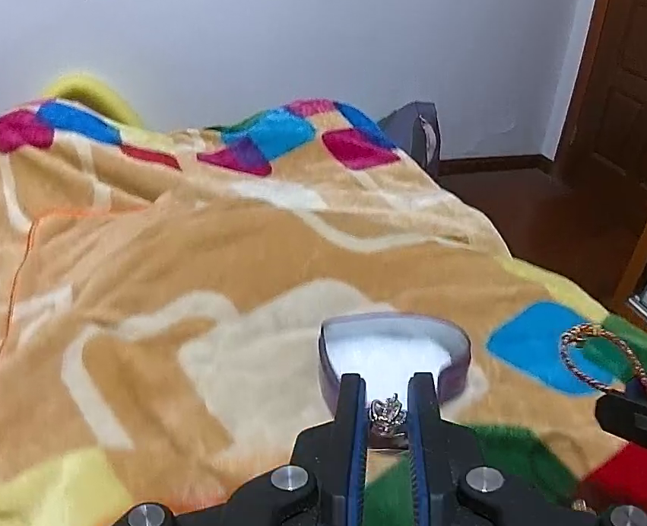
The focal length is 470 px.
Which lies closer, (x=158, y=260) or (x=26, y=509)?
(x=26, y=509)

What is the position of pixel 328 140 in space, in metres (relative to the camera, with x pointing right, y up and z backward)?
(0.005, 0.210, -0.786)

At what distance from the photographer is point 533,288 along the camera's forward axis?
38.8 centimetres

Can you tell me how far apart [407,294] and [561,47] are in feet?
6.695

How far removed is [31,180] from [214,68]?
100.2 centimetres

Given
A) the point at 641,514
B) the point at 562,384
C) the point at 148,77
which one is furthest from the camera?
the point at 148,77

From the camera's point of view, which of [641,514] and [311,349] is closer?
[641,514]

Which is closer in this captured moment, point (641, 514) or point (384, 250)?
point (641, 514)

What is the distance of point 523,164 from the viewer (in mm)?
2151

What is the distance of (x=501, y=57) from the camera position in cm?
174.4

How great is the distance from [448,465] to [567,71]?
231.5 centimetres

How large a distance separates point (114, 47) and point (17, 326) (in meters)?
1.129

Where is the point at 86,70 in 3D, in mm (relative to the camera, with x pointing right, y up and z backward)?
(-743, 578, -1213)

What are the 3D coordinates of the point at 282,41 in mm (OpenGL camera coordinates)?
(-152, 718, -1405)

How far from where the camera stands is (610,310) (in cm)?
122.9

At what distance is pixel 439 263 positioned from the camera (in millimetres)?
421

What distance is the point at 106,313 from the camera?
33.2cm

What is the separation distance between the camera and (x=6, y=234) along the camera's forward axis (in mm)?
479

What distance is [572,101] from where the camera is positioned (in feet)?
6.235

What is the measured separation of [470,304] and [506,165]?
197.2 centimetres

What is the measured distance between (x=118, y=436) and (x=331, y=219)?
0.286 metres

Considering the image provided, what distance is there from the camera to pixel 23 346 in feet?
1.078

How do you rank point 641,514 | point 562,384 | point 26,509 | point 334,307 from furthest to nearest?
1. point 334,307
2. point 562,384
3. point 26,509
4. point 641,514
